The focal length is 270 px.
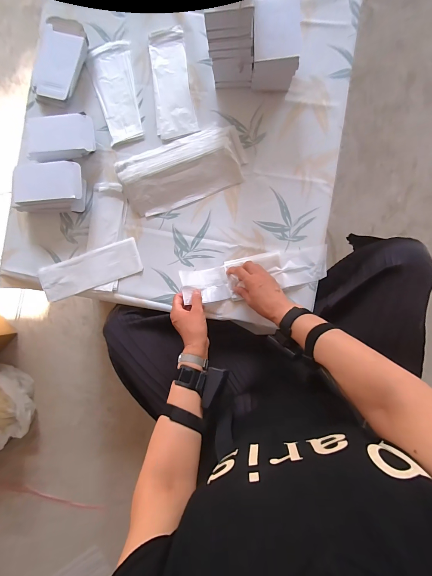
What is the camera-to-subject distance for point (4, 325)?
124.2 centimetres

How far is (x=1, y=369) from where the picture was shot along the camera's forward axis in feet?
3.680

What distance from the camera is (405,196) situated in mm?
1064

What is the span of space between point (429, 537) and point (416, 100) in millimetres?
1479

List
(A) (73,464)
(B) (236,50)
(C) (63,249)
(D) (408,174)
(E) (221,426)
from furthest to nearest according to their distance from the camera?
(A) (73,464), (D) (408,174), (C) (63,249), (B) (236,50), (E) (221,426)

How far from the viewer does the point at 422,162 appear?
3.465 ft

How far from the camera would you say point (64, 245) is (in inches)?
26.81

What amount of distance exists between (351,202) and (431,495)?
3.697ft

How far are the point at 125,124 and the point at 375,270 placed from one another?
0.677 m

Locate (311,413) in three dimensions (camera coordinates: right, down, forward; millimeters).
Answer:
(149, 195, 418)

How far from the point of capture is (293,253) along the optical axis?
61.3 cm

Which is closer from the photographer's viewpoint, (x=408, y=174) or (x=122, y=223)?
(x=122, y=223)

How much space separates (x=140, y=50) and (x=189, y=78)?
15.5 cm

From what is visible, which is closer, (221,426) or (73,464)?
(221,426)

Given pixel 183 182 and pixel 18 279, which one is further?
pixel 18 279

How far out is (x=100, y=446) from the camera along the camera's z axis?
1.128 m

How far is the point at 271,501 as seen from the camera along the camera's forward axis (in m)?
0.241

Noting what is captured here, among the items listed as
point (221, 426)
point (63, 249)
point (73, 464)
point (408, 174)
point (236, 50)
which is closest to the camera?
point (221, 426)

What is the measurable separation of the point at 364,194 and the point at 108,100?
99.5 cm

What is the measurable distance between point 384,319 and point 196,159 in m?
0.515

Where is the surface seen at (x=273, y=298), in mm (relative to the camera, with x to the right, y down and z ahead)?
(113, 20, 526)

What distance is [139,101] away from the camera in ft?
2.212

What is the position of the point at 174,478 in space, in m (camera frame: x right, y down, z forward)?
(-0.060, 0.277, 0.390)
